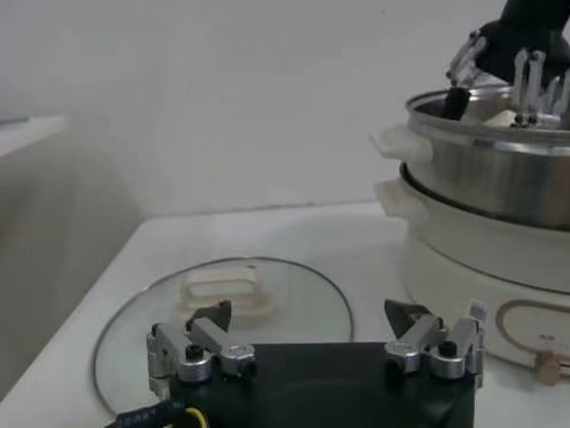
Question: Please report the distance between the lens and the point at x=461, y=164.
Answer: Around 32.2 cm.

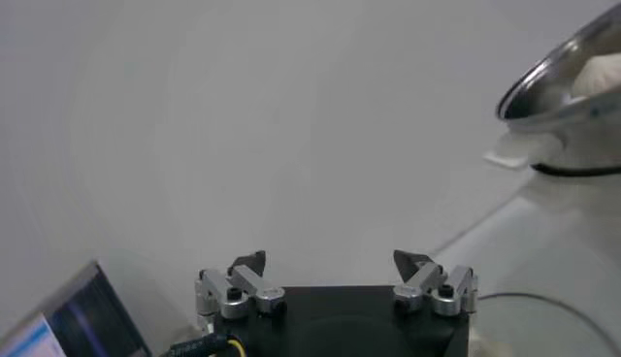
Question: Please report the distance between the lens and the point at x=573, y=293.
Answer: Around 37.8 cm.

